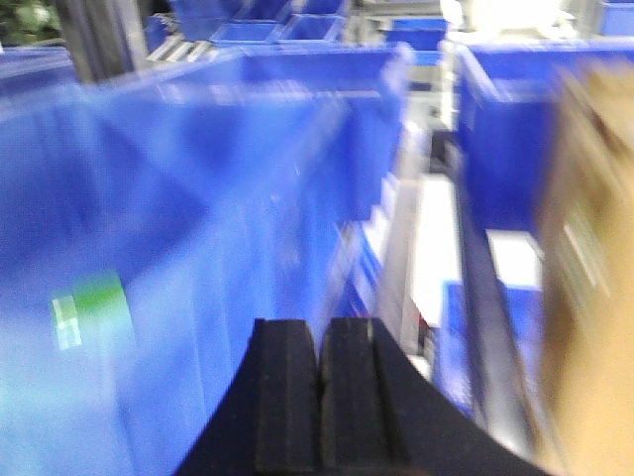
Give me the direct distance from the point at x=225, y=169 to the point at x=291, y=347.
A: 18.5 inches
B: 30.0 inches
A
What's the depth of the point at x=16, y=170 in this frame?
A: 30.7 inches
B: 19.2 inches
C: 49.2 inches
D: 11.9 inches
B
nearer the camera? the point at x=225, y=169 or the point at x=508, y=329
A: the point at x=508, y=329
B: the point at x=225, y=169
A
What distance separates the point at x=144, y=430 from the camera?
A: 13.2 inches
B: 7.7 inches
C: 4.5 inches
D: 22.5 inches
B
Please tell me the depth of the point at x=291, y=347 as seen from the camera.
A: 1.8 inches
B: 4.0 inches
B
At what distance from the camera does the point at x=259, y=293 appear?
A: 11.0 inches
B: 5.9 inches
A
